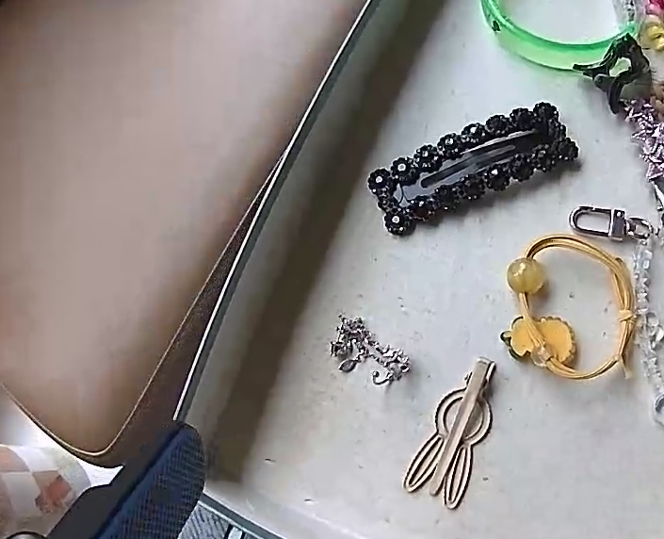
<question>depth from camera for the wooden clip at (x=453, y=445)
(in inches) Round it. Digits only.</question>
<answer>8</answer>
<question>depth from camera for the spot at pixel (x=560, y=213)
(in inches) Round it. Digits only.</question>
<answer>8</answer>
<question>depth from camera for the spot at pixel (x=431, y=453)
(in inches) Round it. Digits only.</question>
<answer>8</answer>
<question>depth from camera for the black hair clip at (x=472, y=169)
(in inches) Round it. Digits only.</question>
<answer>8</answer>
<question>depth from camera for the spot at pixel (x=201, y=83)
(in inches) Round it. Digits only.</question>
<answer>16</answer>
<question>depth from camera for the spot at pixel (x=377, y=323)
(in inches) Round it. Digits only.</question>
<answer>8</answer>
